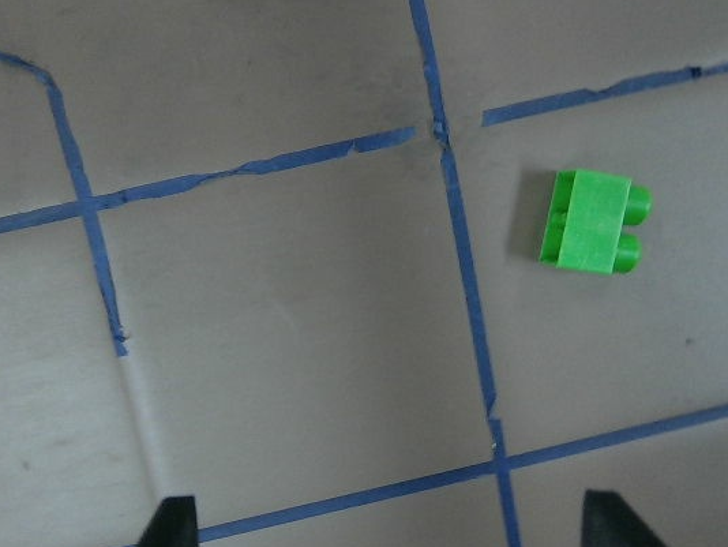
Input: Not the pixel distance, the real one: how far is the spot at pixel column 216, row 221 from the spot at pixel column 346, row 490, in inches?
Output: 8.3 in
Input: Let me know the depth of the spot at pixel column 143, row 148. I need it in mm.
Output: I'd estimate 409 mm.
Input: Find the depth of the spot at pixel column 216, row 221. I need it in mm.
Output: Close to 419 mm.
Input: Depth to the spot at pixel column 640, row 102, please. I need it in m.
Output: 0.437 m or so.
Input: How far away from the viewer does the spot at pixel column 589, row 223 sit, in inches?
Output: Around 16.1 in.
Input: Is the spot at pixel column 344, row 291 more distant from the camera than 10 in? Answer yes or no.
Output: yes
